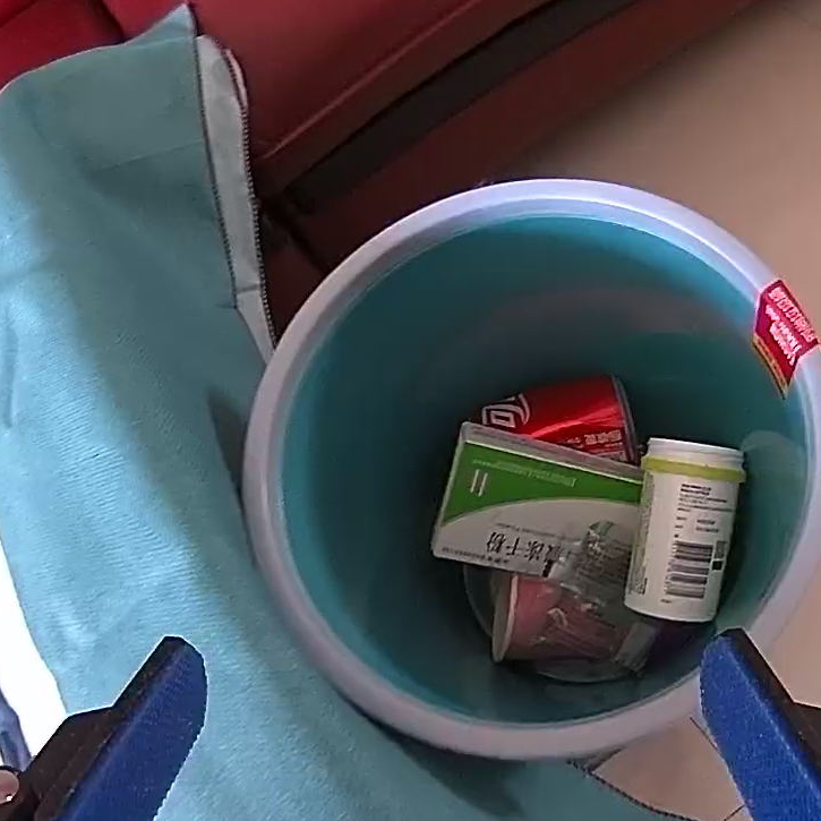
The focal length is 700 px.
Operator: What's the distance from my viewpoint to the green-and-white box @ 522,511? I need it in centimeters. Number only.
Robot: 37.6
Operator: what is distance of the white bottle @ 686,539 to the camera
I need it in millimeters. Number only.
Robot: 325
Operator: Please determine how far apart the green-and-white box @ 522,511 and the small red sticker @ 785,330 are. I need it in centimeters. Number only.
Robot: 18.1
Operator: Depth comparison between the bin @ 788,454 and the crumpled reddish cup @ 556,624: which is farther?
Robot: crumpled reddish cup
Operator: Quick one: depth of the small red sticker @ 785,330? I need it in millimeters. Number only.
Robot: 238
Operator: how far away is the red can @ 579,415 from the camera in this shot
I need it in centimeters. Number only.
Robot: 39.6
